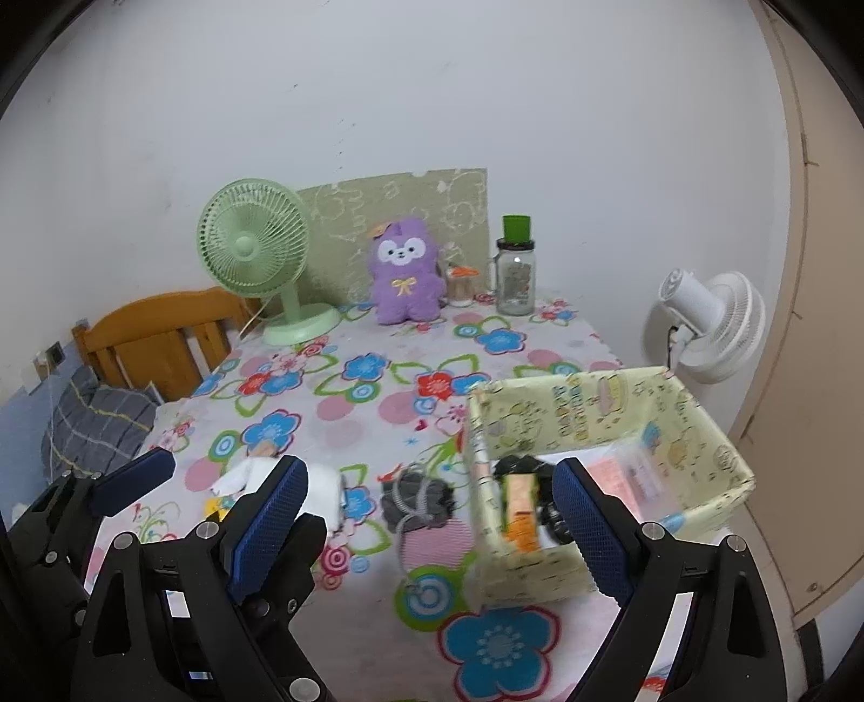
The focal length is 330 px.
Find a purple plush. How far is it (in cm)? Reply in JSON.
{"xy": [406, 283], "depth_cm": 59.5}
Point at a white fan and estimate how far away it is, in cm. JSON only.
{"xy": [703, 337], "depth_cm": 56.8}
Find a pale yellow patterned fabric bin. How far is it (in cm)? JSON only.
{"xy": [580, 410], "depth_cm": 27.3}
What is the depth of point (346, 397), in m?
0.438
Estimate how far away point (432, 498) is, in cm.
25.0
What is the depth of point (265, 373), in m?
0.514
